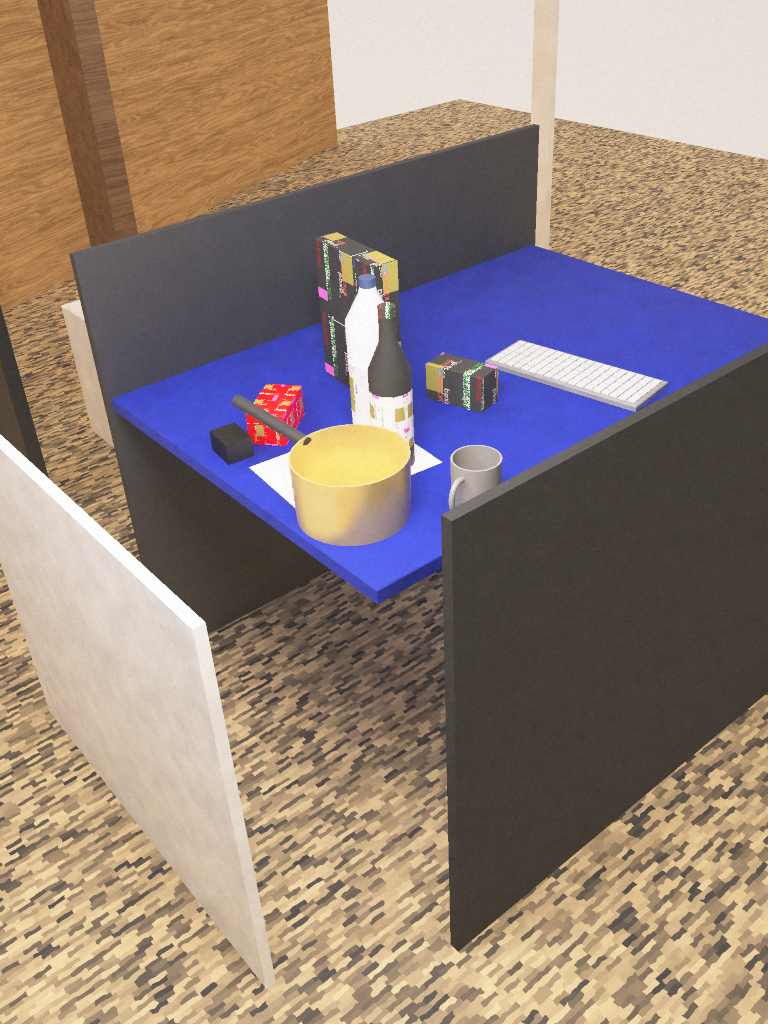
**Tell me how far into the scene the pot at pixel column 345, row 466 sits, measured from the camera. Tell me briefly.**
Its depth is about 5.8 ft.

**Would you say the keyboard at pixel column 578, row 375 lies more than 10 ft from where the camera is?**
nope

**Tell me how far into the scene the mug at pixel column 472, row 479 sits, measured from the camera. Tell me briefly.**
Approximately 5.3 ft.

